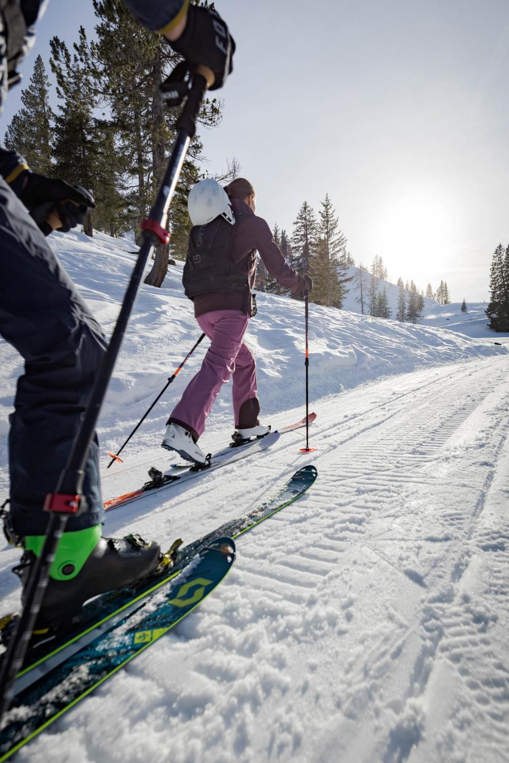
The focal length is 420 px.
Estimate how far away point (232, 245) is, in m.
1.961
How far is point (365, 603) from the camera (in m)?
0.932
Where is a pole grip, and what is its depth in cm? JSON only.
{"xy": [193, 105], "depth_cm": 85.6}
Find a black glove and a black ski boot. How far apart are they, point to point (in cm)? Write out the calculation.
Black glove: pixel (206, 43), depth ~ 87.3 cm
Black ski boot: pixel (92, 576), depth ~ 88.5 cm
Gap across the image ~ 115.3 cm
Depth gap = 88.5 - 87.3 = 1.2 cm
Straight-line distance = sqrt(gap across the image**2 + depth gap**2) = sqrt(115.3**2 + 1.2**2) = 115.3 cm
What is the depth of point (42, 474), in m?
0.798
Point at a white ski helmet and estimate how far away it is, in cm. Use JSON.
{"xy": [209, 203], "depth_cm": 185.6}
